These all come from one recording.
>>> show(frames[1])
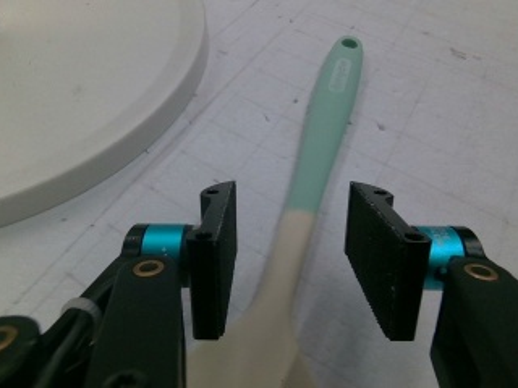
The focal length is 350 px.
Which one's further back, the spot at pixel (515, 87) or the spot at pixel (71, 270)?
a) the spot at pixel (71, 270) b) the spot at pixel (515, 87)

b) the spot at pixel (515, 87)

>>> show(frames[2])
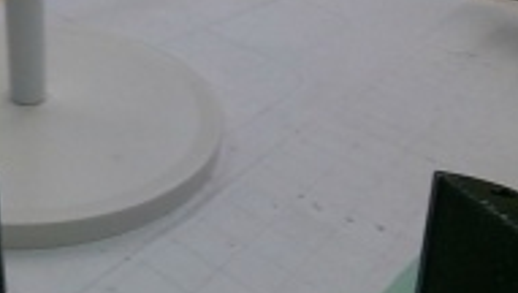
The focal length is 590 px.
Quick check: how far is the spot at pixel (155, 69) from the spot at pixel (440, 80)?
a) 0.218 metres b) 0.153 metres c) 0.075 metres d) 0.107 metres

a) 0.218 metres

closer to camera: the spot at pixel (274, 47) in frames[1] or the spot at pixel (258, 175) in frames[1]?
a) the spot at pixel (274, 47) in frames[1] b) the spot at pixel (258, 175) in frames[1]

b) the spot at pixel (258, 175) in frames[1]

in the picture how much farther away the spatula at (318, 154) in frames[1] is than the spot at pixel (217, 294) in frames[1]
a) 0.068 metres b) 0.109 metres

a) 0.068 metres

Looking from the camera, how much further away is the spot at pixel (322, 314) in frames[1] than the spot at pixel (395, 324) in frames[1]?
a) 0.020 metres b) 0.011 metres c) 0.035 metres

c) 0.035 metres

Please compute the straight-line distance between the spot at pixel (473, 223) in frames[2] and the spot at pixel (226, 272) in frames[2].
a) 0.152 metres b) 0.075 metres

a) 0.152 metres

